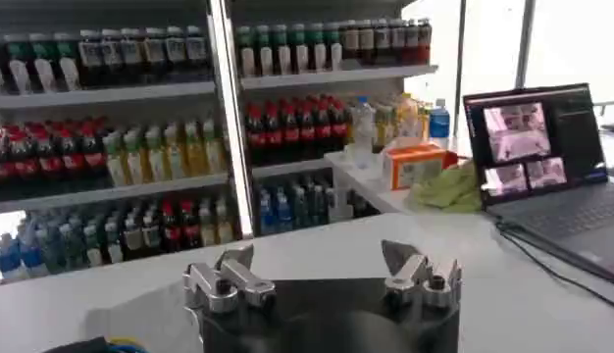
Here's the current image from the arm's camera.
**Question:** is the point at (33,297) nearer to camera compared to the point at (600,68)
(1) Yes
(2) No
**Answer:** (1) Yes

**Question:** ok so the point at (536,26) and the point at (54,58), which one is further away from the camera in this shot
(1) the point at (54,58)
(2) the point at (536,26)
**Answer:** (2) the point at (536,26)

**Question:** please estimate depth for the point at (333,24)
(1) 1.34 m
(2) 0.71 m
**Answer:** (1) 1.34 m

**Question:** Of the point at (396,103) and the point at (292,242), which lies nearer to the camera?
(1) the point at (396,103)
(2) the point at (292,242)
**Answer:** (2) the point at (292,242)

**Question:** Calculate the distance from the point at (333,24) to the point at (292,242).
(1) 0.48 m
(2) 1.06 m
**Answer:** (2) 1.06 m

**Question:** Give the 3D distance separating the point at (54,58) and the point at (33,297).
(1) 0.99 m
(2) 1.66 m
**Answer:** (1) 0.99 m

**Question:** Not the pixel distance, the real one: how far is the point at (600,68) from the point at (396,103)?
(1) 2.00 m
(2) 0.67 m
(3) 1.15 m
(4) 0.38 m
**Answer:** (1) 2.00 m

